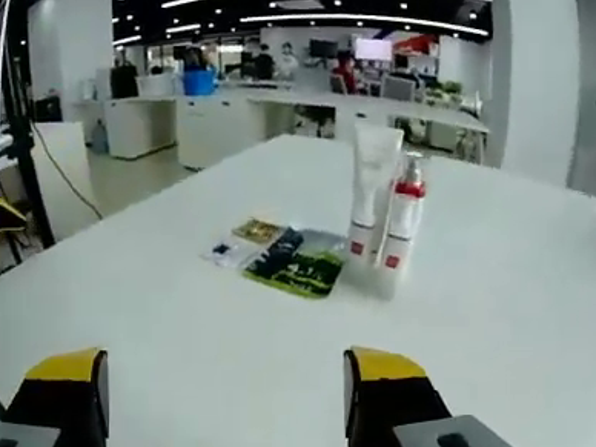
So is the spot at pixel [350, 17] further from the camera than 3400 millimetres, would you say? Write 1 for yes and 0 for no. 1
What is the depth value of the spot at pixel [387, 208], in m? 0.369 metres.
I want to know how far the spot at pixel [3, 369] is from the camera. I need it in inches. 8.0 inches.
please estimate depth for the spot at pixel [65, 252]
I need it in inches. 16.3 inches.
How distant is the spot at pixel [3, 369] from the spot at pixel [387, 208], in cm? 46.2 centimetres.
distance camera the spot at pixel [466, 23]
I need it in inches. 178.5 inches.
